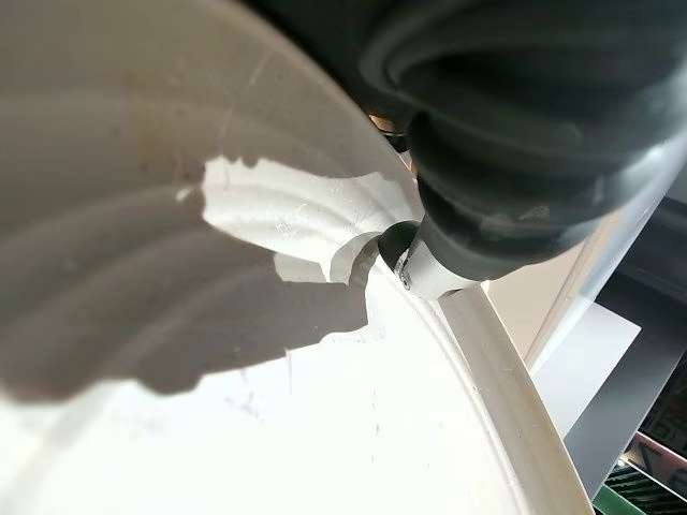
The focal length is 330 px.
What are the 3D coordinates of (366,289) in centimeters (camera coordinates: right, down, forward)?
(0.5, 0.4, 11.3)

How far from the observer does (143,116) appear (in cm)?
6.8

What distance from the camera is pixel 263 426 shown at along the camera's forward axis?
0.074 metres

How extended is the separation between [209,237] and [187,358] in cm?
2.7

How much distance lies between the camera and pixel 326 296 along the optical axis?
0.098 meters

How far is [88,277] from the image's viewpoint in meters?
0.060

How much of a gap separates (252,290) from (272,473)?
41 millimetres

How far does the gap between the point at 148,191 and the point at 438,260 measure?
62 millimetres

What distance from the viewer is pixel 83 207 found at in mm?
61

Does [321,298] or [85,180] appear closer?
[85,180]

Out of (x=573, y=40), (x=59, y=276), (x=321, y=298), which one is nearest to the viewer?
(x=573, y=40)

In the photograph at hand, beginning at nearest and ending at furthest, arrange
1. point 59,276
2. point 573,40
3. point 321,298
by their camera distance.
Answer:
point 573,40 → point 59,276 → point 321,298

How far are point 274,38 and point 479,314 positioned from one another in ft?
0.386

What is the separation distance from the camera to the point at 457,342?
13.7 centimetres

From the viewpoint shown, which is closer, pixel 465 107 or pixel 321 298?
pixel 465 107

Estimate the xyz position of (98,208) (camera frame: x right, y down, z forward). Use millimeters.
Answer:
(-47, -13, 63)

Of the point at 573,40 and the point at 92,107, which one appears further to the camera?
the point at 92,107

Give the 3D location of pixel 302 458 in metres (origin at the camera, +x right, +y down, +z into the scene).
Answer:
(-0.011, 0.042, 0.079)

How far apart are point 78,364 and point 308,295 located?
2.01 inches

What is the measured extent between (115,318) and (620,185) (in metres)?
0.083

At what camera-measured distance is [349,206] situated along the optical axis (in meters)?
0.107

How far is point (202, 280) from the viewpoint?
0.242 ft

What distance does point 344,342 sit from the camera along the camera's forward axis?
0.329 feet
